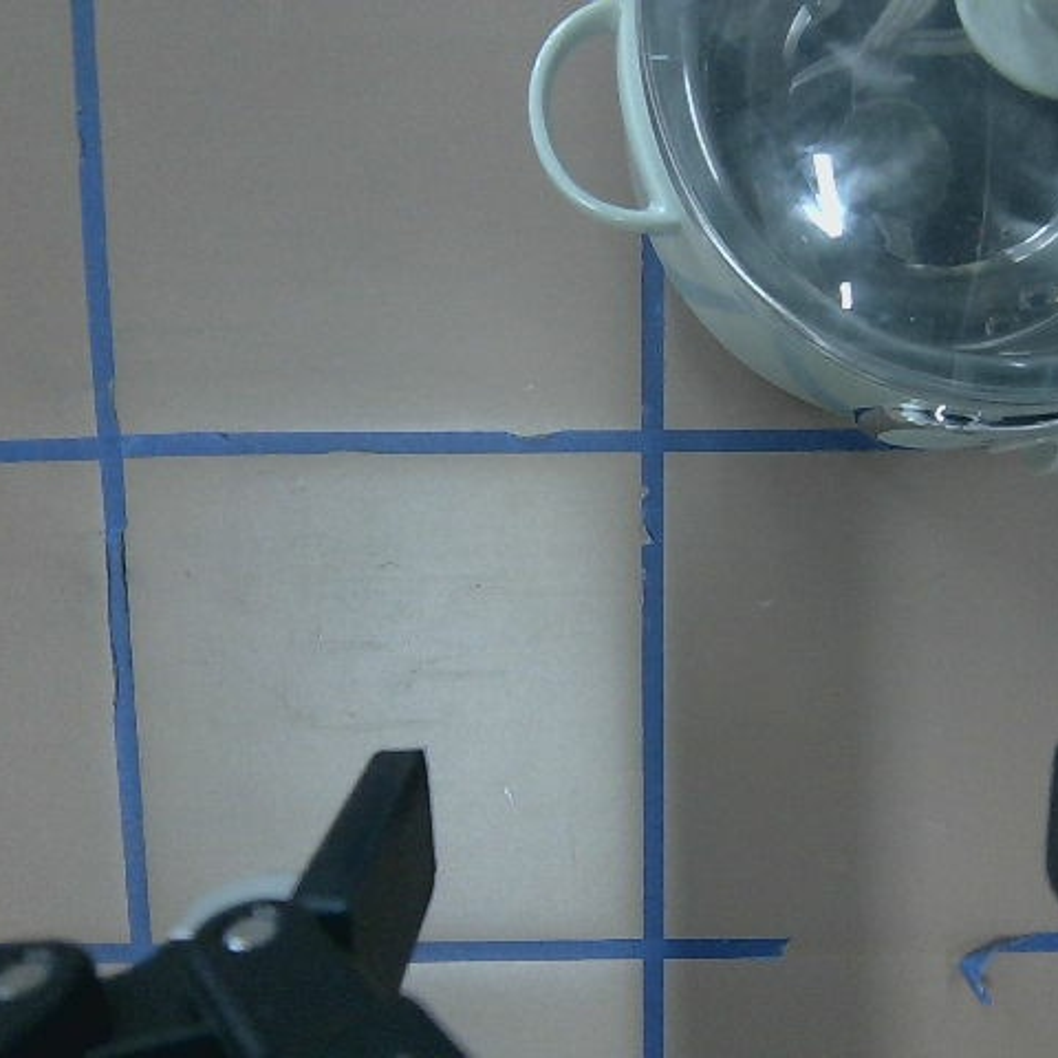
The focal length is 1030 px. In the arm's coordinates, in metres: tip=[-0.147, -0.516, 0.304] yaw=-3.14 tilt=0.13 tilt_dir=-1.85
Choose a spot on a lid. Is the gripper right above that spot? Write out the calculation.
Lid: pixel (977, 236)
Spot straight below the gripper: (683, 559)
Error right in the picture ≈ 0.105 m
Error up in the picture ≈ 0.123 m
Picture right, in the arm's axes = (cos(yaw), sin(yaw)) = (cos(-3.14), sin(-3.14)) = (-1.000, -0.002)
Picture up, in the arm's axes = (-sin(yaw), cos(yaw)) = (0.002, -1.000)
Move = error right × picture right + error up × picture up = 0.105 × (-1.000, -0.002) + 0.123 × (0.002, -1.000) = (-0.105, -0.123) m
Goal = tip + move = (-0.147, -0.516) + (-0.105, -0.123) = (-0.252, -0.639) m
Distance to move = √((-0.105)² + (-0.123)²) = 0.162 m
Lined up (within 0.02 m)? 0.162 ≥ 0.02, so no
